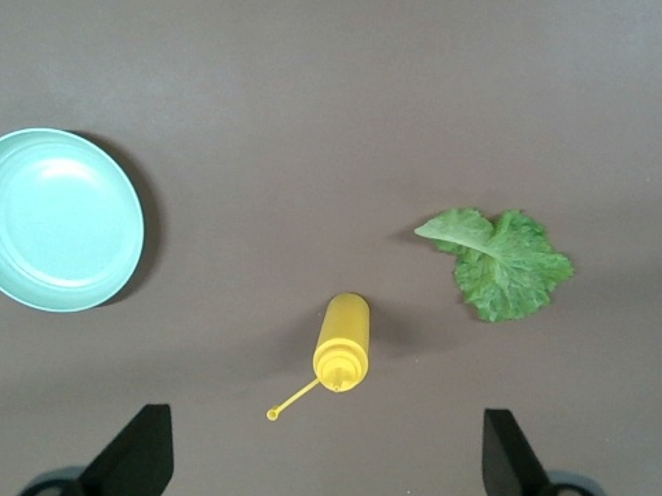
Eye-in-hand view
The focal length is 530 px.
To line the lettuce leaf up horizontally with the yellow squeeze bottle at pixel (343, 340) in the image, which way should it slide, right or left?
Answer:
Left.
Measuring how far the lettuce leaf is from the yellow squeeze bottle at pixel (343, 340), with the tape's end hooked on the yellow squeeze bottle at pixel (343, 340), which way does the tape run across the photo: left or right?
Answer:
Right.
